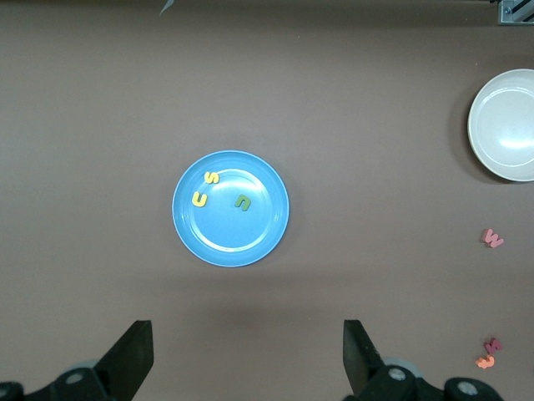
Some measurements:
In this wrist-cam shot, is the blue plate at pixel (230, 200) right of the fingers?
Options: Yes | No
No
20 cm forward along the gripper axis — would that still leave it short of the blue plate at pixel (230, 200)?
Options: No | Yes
Yes
